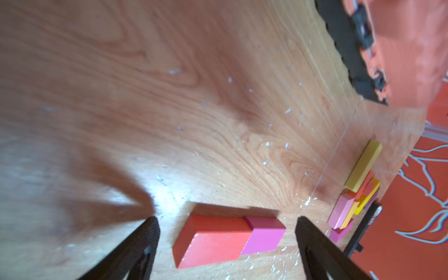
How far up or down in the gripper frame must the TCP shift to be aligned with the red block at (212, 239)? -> 2.9 centimetres down
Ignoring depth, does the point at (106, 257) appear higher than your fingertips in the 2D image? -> no
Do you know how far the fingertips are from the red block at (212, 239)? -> roughly 3.2 centimetres
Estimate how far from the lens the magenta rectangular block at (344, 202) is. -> roughly 27.8 centimetres
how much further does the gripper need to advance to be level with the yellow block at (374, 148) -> roughly 16.5 centimetres
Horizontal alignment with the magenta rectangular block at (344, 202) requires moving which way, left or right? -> right
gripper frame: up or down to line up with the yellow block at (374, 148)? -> down
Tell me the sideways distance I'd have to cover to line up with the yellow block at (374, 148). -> 25.0 centimetres right
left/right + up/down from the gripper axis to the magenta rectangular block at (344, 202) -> 20.9 centimetres right, 13.7 centimetres down
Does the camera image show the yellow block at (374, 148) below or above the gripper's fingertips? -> above
